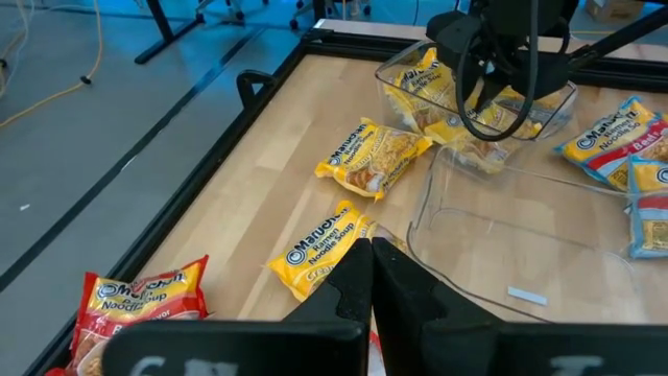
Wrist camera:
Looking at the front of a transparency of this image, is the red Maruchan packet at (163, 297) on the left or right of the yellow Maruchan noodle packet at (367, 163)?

left

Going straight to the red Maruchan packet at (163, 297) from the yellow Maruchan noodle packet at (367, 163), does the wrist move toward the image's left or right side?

left

